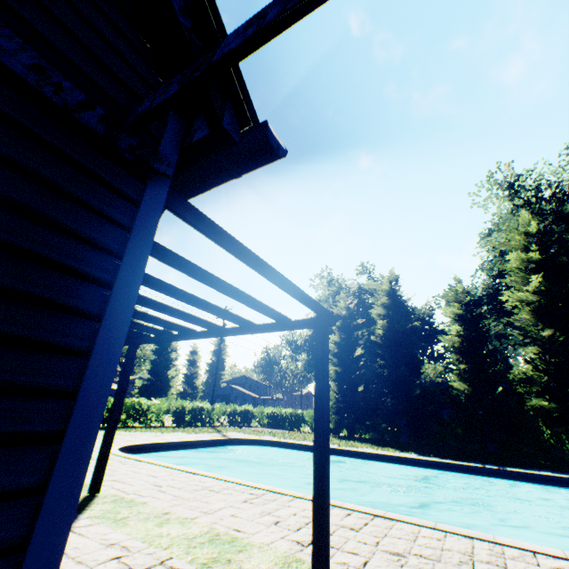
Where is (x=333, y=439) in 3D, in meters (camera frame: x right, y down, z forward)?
(3.41, 10.74, 19.69)

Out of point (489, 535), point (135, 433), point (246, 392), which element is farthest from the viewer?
point (246, 392)

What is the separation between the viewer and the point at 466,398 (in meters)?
20.0

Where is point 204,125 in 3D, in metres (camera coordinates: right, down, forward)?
(-0.53, -1.04, 1.87)

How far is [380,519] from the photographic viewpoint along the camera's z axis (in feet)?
16.7

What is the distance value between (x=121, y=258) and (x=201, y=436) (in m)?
17.9

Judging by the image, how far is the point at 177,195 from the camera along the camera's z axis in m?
2.24

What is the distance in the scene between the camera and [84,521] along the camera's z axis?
4215mm

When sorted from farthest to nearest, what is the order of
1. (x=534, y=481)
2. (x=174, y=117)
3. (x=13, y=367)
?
(x=534, y=481) → (x=174, y=117) → (x=13, y=367)

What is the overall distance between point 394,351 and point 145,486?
20839mm

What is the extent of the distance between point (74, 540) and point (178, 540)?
1291mm

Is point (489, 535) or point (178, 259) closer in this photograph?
point (178, 259)

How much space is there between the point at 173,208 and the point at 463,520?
53.7ft

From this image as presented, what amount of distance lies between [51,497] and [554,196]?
3766 centimetres

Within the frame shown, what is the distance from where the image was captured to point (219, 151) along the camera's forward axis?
6.31 ft

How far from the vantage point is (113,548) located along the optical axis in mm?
3514

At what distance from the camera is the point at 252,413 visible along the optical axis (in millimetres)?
30312

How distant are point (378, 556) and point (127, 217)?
16.2ft

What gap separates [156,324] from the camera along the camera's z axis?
547cm

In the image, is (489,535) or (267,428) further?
(267,428)

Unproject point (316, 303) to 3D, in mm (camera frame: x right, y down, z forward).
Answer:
(468, 283, 4219)

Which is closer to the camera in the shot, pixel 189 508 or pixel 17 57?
pixel 17 57

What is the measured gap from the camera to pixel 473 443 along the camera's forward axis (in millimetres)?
21156
